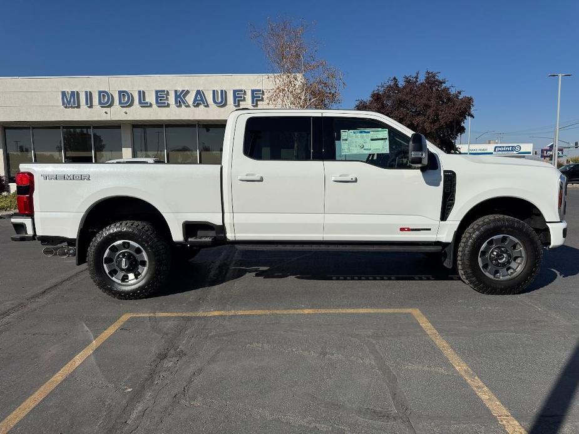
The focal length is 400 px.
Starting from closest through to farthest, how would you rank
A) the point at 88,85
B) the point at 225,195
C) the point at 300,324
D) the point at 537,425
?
the point at 537,425 < the point at 300,324 < the point at 225,195 < the point at 88,85

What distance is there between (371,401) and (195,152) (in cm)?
1748

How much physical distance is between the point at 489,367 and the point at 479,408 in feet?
2.04

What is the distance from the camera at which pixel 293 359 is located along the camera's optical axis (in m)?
3.29

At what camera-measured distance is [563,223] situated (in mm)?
4777

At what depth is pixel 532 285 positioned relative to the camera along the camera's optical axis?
5.25m

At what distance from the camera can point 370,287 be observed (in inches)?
205

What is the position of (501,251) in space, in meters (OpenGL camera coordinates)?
(2.51, -0.41, -4.77)

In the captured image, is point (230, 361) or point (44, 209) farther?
point (44, 209)

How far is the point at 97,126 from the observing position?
62.0 feet

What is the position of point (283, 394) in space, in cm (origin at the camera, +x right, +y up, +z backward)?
(-4, -124, -280)

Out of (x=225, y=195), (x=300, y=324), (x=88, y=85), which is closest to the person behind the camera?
(x=300, y=324)

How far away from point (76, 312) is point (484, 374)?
4.07 m

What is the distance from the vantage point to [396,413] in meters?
2.58

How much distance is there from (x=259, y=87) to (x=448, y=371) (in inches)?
636

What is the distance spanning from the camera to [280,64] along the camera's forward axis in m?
14.7

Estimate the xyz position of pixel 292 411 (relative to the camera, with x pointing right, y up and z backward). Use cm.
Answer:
(2, -126, -261)

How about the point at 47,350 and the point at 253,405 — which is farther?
the point at 47,350

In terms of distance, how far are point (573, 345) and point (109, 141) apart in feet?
64.5

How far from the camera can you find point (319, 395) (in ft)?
9.14

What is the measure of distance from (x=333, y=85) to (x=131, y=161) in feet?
34.4

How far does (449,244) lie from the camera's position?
192 inches

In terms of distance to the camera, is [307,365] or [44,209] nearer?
[307,365]
